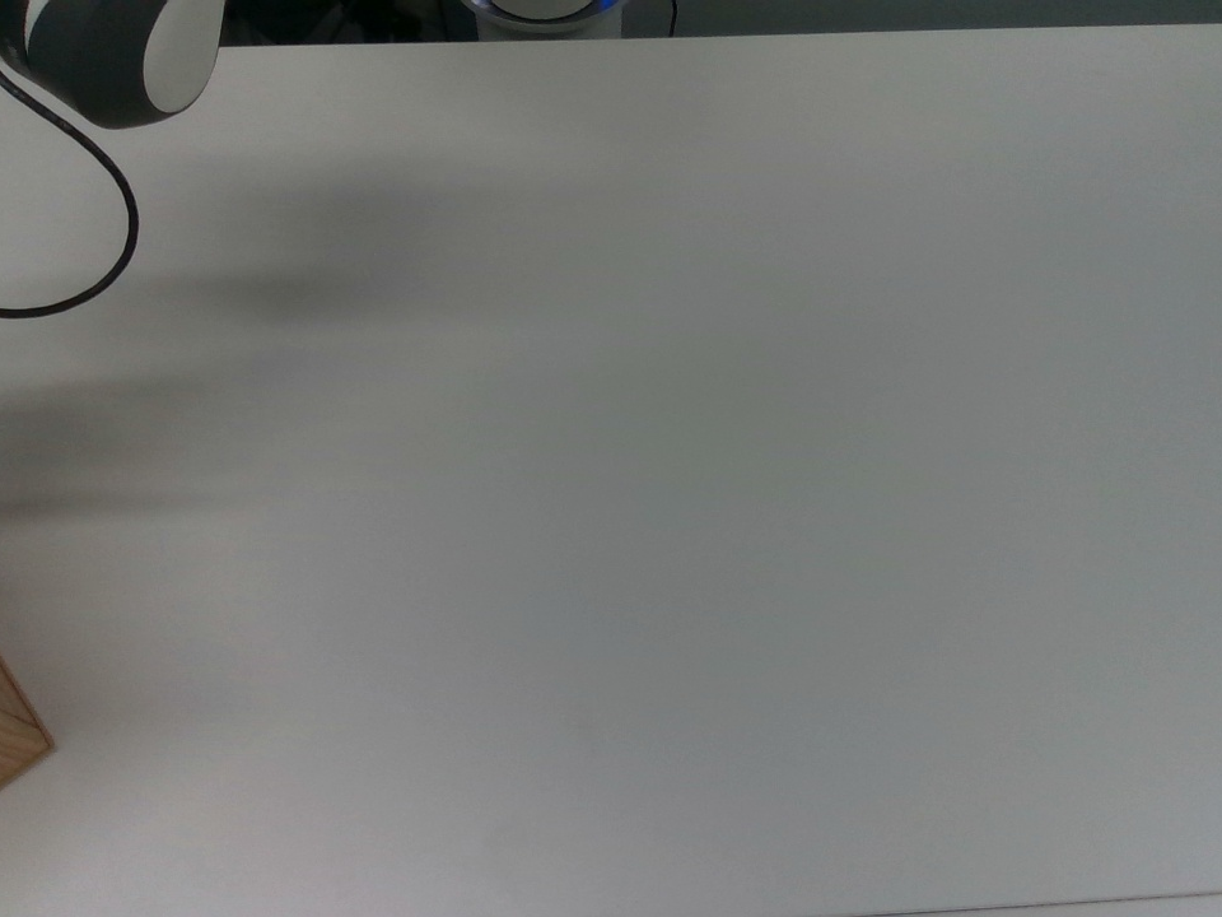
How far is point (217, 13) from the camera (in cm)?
61.1
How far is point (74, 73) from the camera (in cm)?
57.6
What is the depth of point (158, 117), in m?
0.62
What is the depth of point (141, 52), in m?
0.57
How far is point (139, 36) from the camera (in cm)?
57.1
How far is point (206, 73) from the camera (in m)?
0.62
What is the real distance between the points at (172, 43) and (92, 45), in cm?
3.8
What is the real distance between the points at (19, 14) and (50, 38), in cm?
1.9
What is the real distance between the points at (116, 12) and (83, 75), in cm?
3.8
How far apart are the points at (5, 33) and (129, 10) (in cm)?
7.2
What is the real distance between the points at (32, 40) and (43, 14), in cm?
1.7
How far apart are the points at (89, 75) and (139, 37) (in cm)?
3.2
